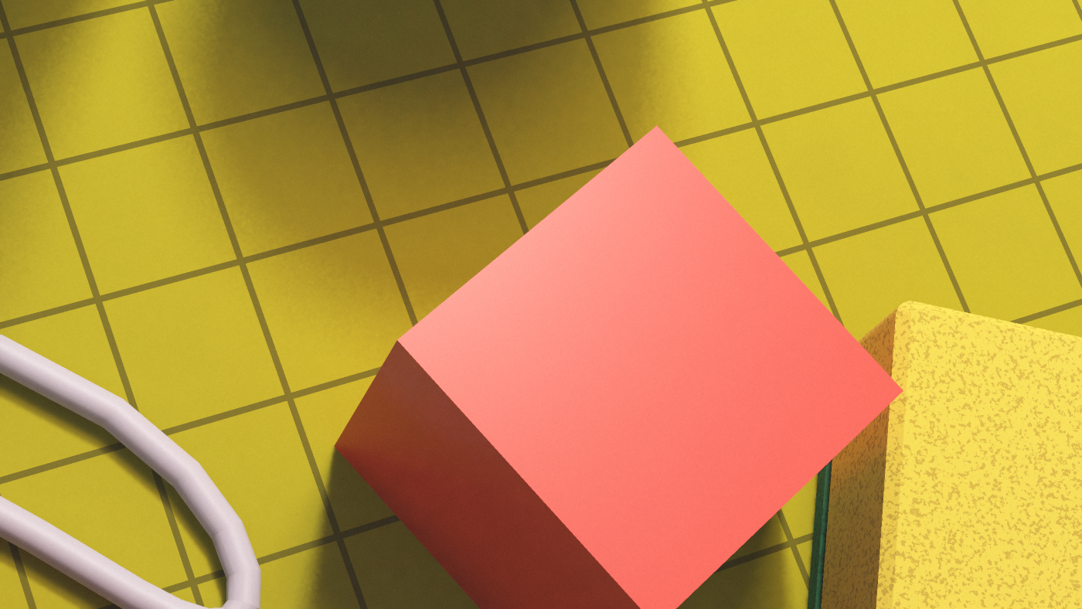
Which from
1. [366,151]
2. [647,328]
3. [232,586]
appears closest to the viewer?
[647,328]

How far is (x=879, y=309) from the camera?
16.69 inches

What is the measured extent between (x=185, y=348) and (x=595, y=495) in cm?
8.8

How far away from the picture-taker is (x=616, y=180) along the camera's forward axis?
355 mm

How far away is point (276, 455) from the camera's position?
0.39 metres

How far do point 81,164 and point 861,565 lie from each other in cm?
15.0

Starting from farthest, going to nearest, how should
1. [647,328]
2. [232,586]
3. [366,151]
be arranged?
1. [366,151]
2. [232,586]
3. [647,328]

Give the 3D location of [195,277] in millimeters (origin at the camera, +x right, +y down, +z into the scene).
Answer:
(-60, -5, 392)

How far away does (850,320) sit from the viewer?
0.42 metres

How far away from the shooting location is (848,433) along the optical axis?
1.148 ft

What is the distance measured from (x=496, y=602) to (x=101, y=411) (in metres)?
0.07

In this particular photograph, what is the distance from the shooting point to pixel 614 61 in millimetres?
428

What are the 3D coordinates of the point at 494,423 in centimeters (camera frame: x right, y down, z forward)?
(-0.7, 1.8, 33.6)

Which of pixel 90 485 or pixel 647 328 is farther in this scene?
pixel 90 485

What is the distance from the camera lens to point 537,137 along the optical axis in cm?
41.8

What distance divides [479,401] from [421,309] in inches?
2.63

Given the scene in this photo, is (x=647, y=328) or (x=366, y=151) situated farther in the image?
(x=366, y=151)

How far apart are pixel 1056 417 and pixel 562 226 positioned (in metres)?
0.10

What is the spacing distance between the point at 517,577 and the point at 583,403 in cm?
3.7

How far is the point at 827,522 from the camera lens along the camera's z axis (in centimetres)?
40.0

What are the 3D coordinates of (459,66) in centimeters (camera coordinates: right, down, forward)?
(-1.5, -4.4, 41.9)

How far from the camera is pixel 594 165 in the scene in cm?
41.9
